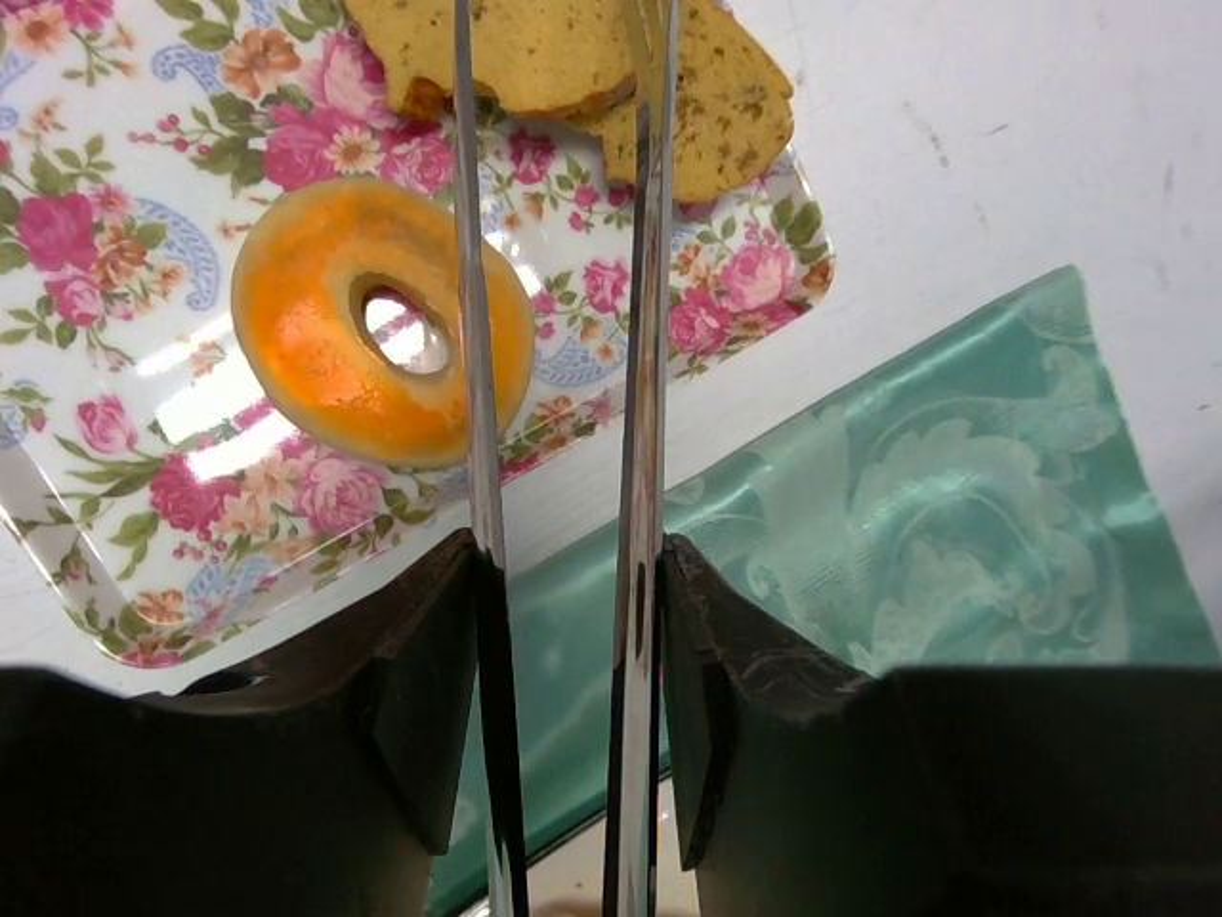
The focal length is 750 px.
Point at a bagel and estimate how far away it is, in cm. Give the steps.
Pixel: (337, 239)
Edge pixels: (340, 180), (354, 453)
Span in the image = sqrt((354 - 340)^2 + (453 - 180)^2) = 273 px
Physical span ≈ 8.2 cm
Depth = focal length * physical span / span in the image = 750 * 8.2 / 273 = 22.5 cm
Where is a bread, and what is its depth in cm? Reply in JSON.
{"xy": [554, 58], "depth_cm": 22.9}
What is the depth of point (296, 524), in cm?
26.1
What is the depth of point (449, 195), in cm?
26.5
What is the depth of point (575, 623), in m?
0.28
